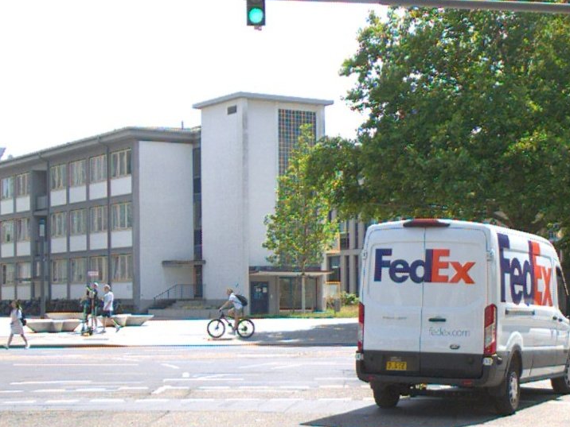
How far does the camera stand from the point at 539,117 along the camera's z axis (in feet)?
151

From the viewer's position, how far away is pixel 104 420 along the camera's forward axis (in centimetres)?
1689

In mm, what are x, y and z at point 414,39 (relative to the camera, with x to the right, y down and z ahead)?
(5151, -6578, 51332)

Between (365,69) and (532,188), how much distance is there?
37.8ft

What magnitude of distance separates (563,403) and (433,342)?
344cm

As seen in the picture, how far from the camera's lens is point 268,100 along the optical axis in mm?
79199

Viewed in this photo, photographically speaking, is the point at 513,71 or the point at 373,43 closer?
the point at 513,71

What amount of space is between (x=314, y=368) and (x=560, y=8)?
11.2m

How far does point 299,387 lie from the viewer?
2189cm

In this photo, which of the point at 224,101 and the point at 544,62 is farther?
the point at 224,101

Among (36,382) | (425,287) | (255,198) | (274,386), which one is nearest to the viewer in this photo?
(425,287)

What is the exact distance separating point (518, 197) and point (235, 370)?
19.6 m

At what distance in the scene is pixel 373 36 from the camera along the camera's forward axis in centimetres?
5292

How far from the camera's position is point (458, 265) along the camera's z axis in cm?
1677

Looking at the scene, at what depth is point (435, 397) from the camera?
1941cm

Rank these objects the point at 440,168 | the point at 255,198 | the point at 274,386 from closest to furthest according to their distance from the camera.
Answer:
the point at 274,386 < the point at 440,168 < the point at 255,198

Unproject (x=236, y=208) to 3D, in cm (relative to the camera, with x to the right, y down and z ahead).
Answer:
(-291, -27, 7882)

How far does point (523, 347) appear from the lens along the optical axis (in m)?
17.9

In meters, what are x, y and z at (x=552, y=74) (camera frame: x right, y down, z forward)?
(9.76, -4.84, 47.13)

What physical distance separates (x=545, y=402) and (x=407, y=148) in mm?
29192

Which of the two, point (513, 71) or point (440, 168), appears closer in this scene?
point (440, 168)

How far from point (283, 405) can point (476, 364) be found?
3290 millimetres

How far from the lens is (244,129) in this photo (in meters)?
78.5
